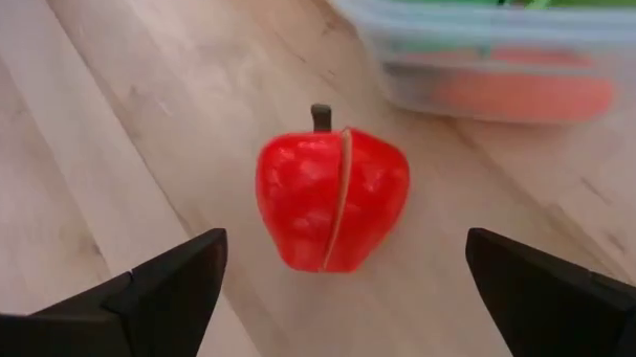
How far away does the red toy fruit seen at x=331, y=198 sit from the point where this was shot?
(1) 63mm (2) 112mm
(2) 112mm

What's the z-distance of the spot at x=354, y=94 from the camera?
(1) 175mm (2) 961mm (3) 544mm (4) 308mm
(1) 175mm

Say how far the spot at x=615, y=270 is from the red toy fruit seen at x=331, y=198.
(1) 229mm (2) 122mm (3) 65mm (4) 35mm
(2) 122mm

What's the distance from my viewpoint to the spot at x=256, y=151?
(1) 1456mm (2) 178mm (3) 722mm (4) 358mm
(2) 178mm

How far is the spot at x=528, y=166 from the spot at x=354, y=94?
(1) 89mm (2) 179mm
(1) 89mm

